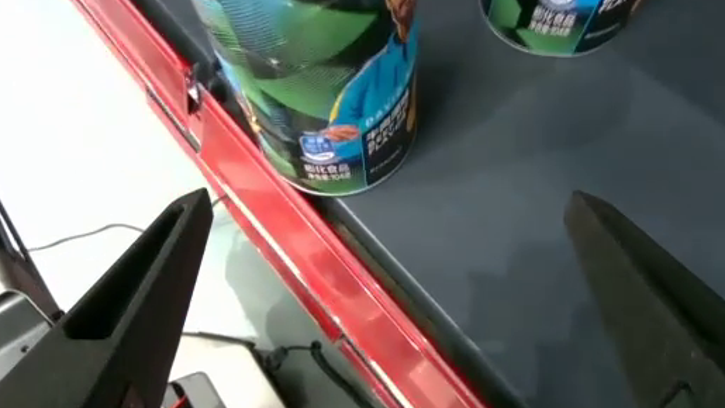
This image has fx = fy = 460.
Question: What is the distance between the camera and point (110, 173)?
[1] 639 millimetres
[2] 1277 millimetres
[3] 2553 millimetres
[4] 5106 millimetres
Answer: [2]

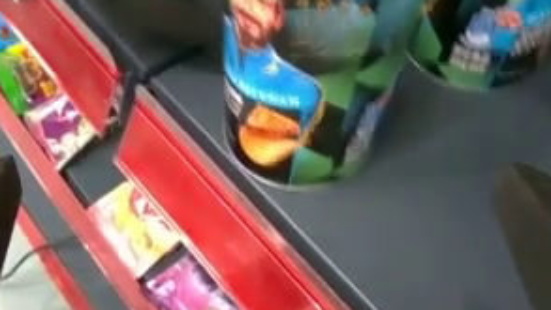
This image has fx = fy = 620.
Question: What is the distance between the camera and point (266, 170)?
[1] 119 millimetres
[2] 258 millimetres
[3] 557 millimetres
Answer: [2]

